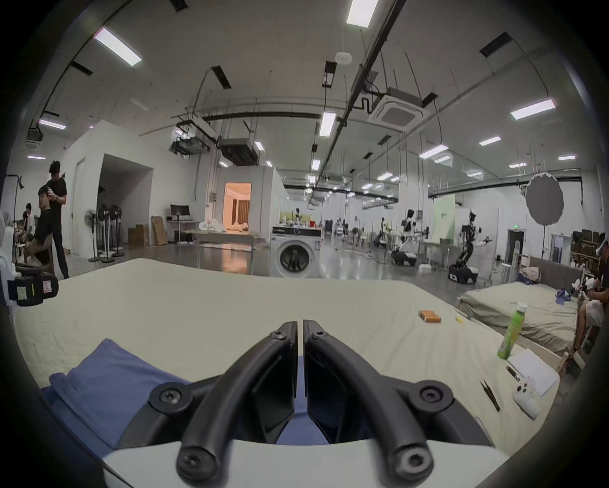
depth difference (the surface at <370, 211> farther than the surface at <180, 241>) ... 9.9 ft
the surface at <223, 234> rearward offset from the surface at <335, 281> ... 3.1 ft
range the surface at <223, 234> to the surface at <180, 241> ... 14.6 ft
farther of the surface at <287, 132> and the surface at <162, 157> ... the surface at <287, 132>
